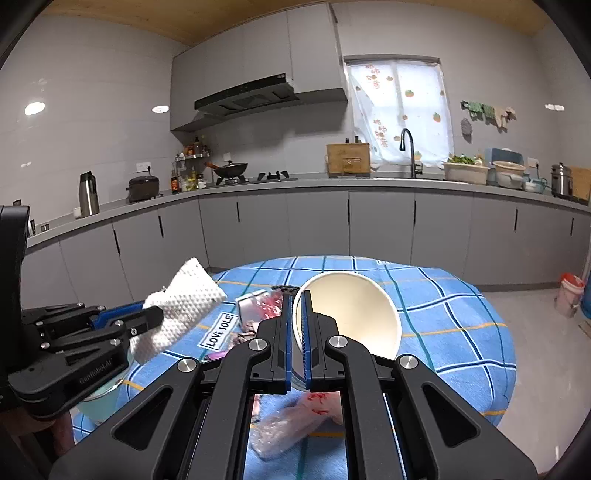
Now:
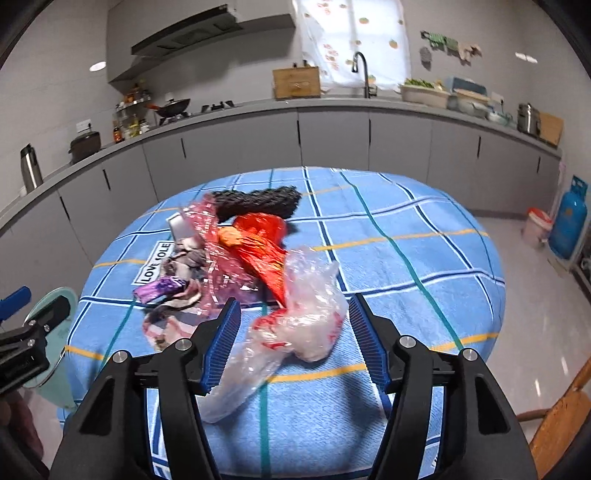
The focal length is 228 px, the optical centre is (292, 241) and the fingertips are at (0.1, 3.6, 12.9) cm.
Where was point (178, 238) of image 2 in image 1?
[246, 319]
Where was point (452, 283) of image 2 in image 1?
[461, 373]
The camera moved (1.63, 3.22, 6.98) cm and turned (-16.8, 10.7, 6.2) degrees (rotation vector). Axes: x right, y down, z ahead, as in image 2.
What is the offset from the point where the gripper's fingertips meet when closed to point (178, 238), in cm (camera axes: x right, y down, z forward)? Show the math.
In image 1: (246, 319)
Lens distortion: too large to triangulate
Estimated depth ≈ 26.4 cm
Right of the camera ≈ -14.5 cm
Down from the camera ≈ -0.4 cm
From the fingertips = (right, down, depth) − fingertips = (-14.5, -0.4, 26.4) − (0.1, 3.6, 12.9) = (-14.6, -4.0, 13.5) cm
Would the fingertips close on that exact spot? no
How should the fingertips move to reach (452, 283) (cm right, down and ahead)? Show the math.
In image 1: (461, 373)
Lens distortion: too large to triangulate
Estimated depth ≈ 18.9 cm
Right of the camera ≈ 16.5 cm
Down from the camera ≈ 4.3 cm
From the fingertips = (right, down, depth) − fingertips = (16.5, 4.3, 18.9) − (0.1, 3.6, 12.9) = (16.4, 0.7, 6.0) cm
Would the fingertips close on that exact spot? no
